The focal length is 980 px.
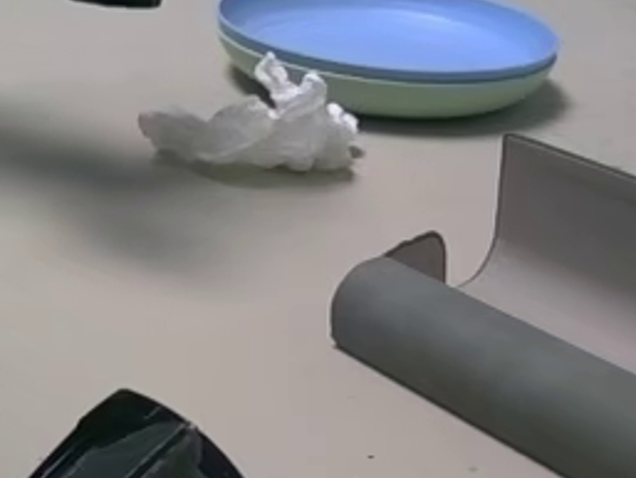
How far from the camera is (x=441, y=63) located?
57.9 cm

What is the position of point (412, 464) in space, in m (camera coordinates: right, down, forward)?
(0.025, 0.058, 0.247)

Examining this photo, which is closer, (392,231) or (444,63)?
(392,231)

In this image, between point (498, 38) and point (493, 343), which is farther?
point (498, 38)

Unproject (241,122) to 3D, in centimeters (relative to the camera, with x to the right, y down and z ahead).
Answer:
(-3.2, -4.8, 42.4)

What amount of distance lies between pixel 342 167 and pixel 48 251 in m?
0.15

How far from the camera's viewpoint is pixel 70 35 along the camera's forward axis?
0.58m

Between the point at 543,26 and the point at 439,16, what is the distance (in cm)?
7.7

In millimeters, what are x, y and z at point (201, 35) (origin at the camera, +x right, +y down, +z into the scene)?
(-69, -120, 610)

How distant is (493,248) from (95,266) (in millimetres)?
139

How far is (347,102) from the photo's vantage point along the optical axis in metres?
0.49

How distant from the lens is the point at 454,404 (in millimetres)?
271

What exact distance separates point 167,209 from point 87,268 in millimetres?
58

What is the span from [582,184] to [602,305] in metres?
0.04

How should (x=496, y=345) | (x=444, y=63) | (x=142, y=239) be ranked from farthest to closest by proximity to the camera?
(x=444, y=63) → (x=142, y=239) → (x=496, y=345)

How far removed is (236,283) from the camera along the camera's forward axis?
32.8cm

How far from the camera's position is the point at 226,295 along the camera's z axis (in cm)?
32.0

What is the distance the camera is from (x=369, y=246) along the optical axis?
0.36 metres

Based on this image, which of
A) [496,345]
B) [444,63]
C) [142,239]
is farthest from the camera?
[444,63]

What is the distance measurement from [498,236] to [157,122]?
16.4 centimetres

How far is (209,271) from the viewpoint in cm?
33.4

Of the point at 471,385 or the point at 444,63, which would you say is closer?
the point at 471,385

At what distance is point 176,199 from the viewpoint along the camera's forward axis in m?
0.39
